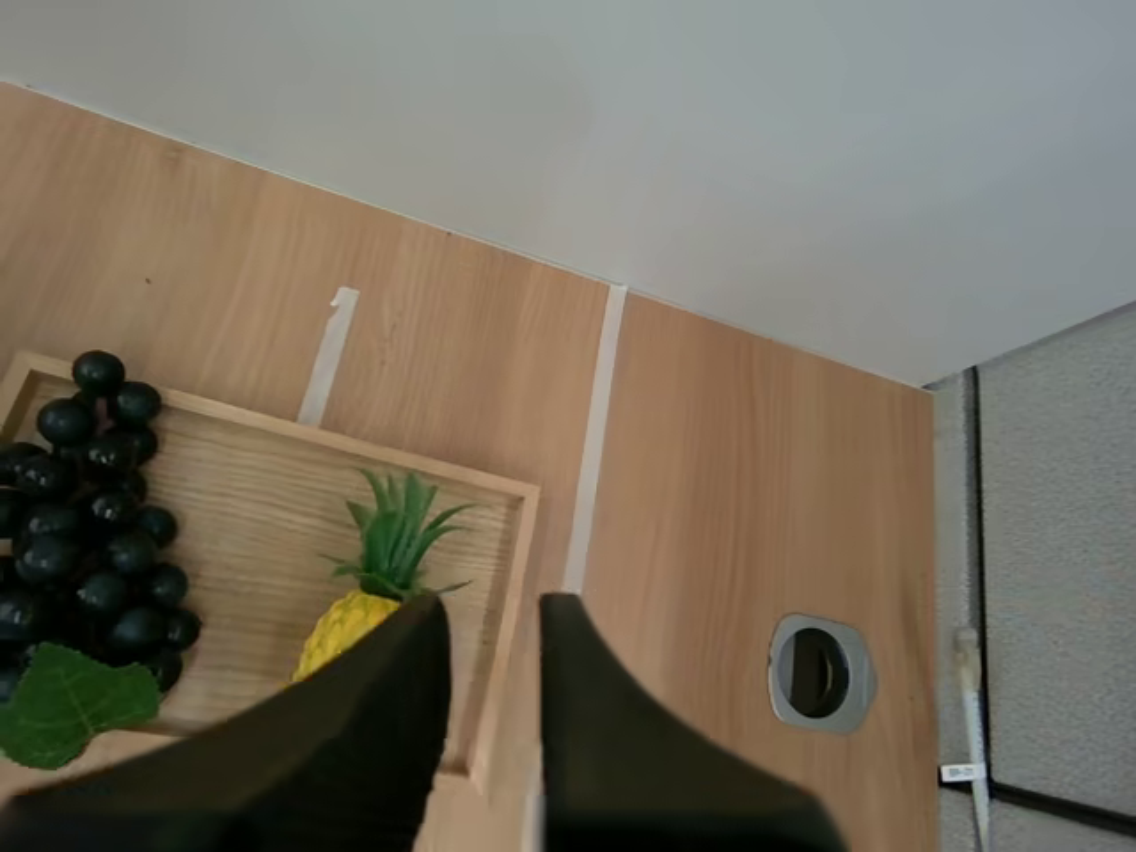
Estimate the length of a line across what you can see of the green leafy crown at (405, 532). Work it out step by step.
Actual size ≈ 5.5 cm
Endpoints: (391, 596), (417, 479)
Size in the image = √((417 − 391)² + (596 − 479)²) = 120 px
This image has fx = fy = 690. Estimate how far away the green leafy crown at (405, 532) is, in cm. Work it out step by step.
Distance = focal length × actual size ÷ size in the image = 690 × 5.5 ÷ 120 = 31.6 cm
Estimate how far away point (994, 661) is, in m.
0.436
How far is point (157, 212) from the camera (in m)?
0.379
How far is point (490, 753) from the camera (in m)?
0.364
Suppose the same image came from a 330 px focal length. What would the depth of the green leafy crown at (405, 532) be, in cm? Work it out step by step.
Distance = focal length × actual size ÷ size in the image = 330 × 5.5 ÷ 120 = 15.1 cm
